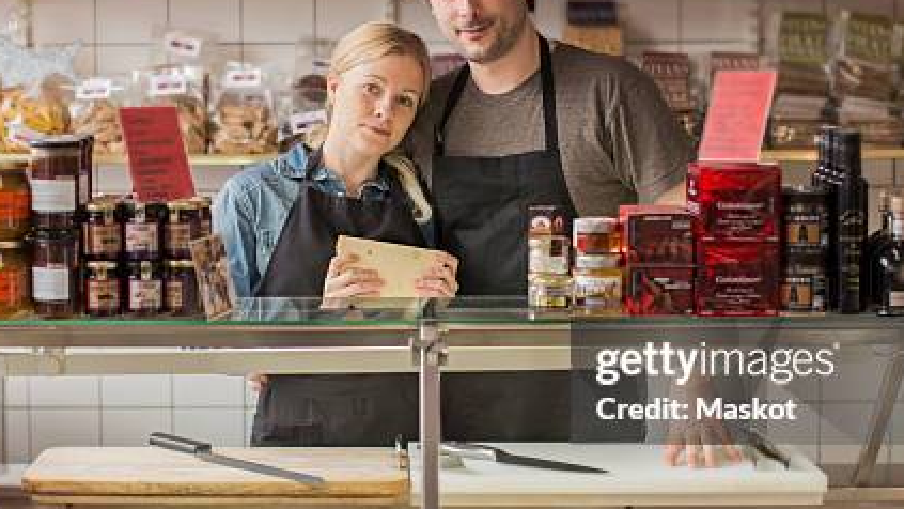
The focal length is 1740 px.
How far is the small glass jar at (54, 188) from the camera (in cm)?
241.6
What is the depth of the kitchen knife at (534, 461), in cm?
261.1
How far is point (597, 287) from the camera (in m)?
2.43
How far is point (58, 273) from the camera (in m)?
2.40
